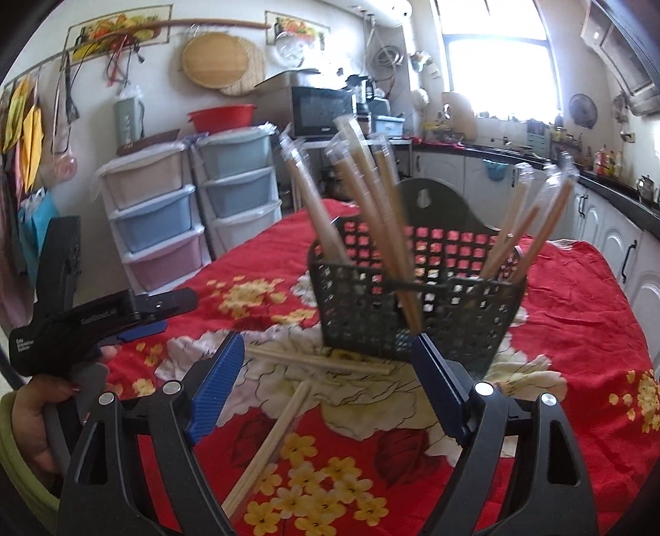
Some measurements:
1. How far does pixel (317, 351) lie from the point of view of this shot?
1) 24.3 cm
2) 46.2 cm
1)
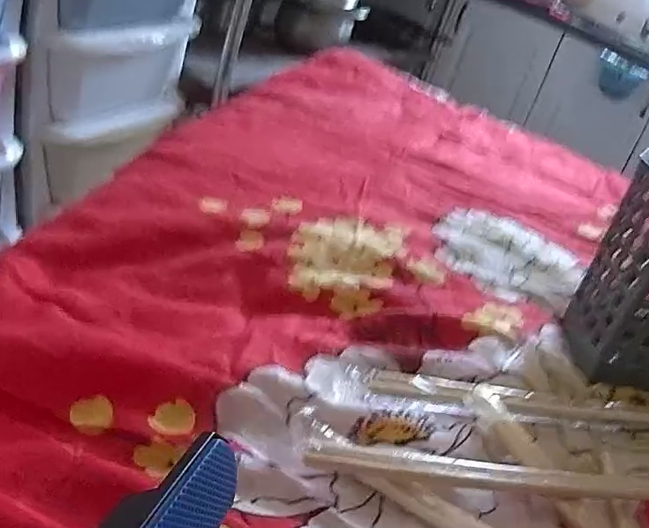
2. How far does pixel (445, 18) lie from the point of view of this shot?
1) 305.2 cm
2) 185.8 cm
2)
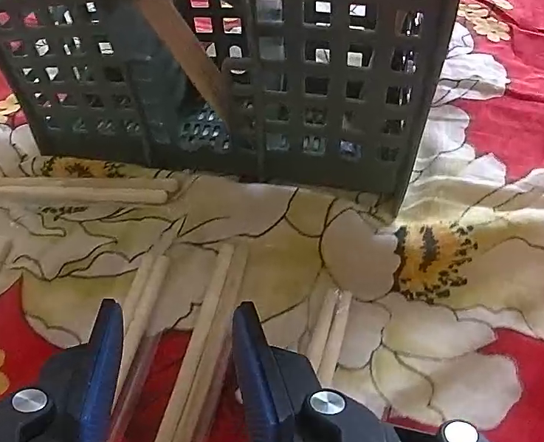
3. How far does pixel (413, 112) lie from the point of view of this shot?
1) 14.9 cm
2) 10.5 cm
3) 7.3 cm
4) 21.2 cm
1)
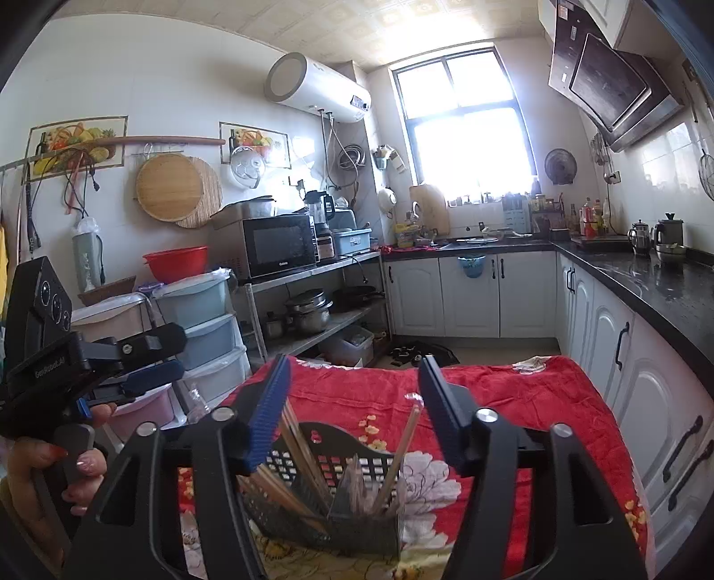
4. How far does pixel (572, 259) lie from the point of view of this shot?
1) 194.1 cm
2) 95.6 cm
2)
